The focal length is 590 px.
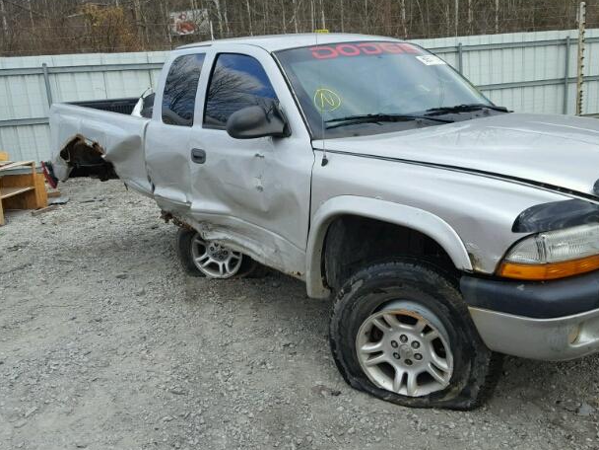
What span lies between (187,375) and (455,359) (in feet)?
5.44

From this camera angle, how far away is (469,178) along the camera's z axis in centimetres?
261

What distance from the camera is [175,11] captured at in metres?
19.9

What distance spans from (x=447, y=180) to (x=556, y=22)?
15.9m

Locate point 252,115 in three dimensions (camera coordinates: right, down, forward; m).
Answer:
(-0.26, -0.61, 3.29)

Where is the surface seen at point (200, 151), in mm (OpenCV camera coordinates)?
(-694, -514, 4121)

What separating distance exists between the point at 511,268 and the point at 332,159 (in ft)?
3.78

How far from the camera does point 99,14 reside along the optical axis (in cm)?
1588

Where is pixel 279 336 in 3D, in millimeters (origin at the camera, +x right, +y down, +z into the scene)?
(-139, 764, 4059)

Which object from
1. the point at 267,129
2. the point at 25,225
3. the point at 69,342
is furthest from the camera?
the point at 25,225

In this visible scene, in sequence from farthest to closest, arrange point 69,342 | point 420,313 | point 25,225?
point 25,225, point 69,342, point 420,313

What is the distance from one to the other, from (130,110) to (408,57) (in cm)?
372

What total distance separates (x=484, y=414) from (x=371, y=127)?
1.67m

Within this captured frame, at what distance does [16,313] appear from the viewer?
4.76 metres

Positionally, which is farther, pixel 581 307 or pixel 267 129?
pixel 267 129

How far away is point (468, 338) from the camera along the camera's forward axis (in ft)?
8.93

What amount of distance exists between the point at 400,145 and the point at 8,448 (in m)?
2.52

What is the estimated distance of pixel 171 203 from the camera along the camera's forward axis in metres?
4.64

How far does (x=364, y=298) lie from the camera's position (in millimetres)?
3010

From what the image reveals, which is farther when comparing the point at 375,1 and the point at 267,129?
the point at 375,1

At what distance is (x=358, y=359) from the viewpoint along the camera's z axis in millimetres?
3149

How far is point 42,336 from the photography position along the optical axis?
14.0ft

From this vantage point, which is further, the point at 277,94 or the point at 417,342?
the point at 277,94
